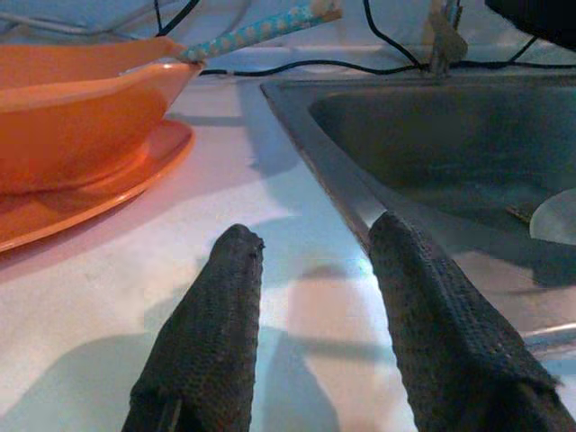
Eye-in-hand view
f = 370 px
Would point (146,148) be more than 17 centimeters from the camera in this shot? Yep.
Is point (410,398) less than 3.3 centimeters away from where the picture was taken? Nope.
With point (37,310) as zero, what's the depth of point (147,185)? 6.3 centimeters.
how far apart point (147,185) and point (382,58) 43.1 centimeters.
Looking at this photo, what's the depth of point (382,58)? 51.3 centimeters.
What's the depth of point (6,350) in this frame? 12.1 centimeters.
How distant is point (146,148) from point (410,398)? 22.9 centimeters.
